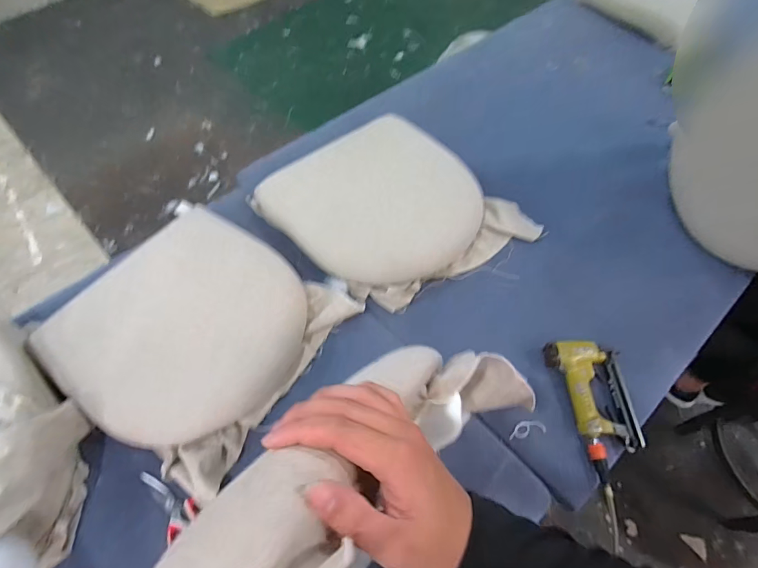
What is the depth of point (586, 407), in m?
0.714
